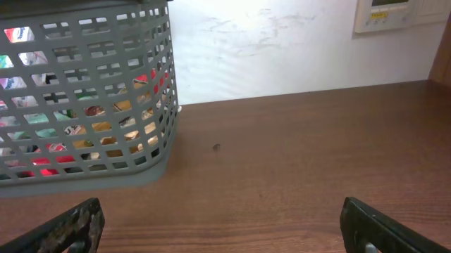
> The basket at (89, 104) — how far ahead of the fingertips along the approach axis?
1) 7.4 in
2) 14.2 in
1
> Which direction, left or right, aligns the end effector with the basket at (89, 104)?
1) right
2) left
2
